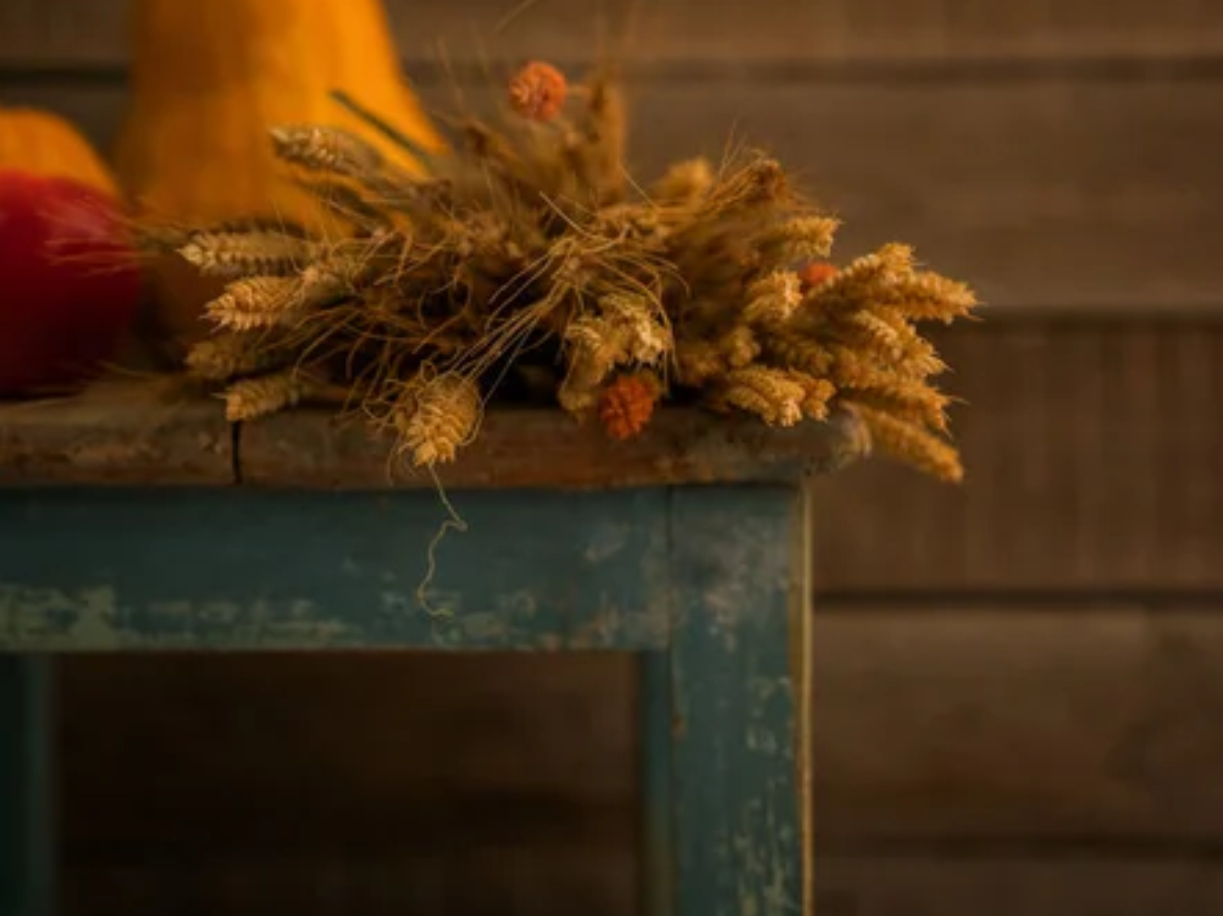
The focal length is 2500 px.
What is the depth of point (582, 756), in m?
1.009
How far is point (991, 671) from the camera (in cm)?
100.3
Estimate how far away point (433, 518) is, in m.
0.716
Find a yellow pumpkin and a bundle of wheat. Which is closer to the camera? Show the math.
Yellow pumpkin: at (247, 76), depth ≈ 85.1 cm
Bundle of wheat: at (568, 286), depth ≈ 69.2 cm
Comparison: 69.2 < 85.1
Closer: bundle of wheat
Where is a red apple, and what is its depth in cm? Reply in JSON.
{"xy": [6, 280], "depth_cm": 75.9}
